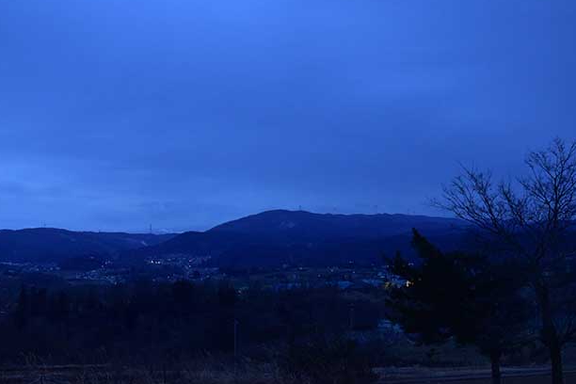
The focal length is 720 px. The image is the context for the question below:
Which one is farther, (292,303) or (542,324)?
(292,303)

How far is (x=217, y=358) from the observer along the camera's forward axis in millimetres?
31412

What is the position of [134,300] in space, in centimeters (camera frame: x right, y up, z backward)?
(-1404, -992, -6546)

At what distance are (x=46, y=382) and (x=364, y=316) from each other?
49.6 metres

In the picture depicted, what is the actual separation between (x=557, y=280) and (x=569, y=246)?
1.01m

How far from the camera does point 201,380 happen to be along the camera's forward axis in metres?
17.7

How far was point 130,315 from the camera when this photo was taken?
62480mm

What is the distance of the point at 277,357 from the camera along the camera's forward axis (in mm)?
19809

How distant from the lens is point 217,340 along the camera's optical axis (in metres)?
52.0

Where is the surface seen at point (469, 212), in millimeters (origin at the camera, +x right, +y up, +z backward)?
(4516, -505, -18051)

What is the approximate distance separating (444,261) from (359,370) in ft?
11.7

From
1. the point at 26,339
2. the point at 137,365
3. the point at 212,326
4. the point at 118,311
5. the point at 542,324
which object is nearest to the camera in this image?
the point at 542,324

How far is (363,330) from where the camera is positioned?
186 feet

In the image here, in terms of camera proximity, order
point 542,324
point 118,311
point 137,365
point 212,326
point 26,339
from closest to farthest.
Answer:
point 542,324, point 137,365, point 26,339, point 212,326, point 118,311

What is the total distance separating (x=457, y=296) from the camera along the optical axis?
18402 mm

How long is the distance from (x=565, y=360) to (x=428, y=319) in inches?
1027

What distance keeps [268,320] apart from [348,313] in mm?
7172

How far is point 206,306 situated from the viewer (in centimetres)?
6327

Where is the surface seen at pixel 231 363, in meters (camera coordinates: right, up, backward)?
(-1.89, -5.71, -23.95)

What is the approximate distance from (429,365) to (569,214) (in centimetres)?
2698

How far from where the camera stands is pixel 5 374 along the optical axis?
65.3ft

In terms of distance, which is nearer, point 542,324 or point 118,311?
point 542,324
